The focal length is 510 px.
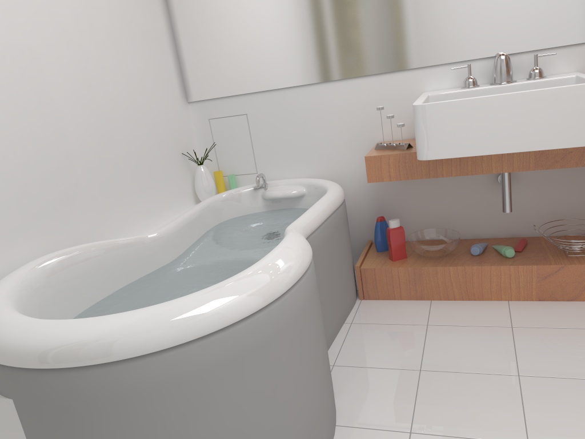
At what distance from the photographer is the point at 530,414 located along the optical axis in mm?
1568

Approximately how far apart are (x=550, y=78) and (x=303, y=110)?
1.15 metres

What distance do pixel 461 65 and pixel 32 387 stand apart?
2.12 metres

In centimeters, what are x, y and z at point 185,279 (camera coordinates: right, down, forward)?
(-41, 23, 192)

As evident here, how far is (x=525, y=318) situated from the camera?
6.89ft

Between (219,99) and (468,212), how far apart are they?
4.75 feet

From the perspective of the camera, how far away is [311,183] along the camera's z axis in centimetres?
260

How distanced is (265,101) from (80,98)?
3.17 ft

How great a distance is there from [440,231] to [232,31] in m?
1.48

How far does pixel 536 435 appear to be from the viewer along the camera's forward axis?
1.48 metres

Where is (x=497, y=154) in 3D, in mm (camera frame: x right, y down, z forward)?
(770, -245, 1899)

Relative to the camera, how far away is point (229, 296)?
1.20 metres

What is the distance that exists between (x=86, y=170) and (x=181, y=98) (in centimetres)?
87

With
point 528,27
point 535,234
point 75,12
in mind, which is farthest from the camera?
point 535,234

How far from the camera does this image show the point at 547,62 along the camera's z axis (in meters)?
2.23

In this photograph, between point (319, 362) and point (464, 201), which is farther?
point (464, 201)

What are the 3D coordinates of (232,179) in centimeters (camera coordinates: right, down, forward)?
(-34, -23, 287)

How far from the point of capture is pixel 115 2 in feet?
7.55

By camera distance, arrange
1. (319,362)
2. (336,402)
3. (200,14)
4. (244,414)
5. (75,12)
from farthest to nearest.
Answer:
(200,14) → (75,12) → (336,402) → (319,362) → (244,414)

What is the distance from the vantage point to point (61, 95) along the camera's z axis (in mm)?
1974

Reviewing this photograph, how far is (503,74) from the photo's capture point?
2192 millimetres

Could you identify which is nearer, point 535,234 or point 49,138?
point 49,138

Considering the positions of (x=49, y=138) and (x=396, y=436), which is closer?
(x=396, y=436)
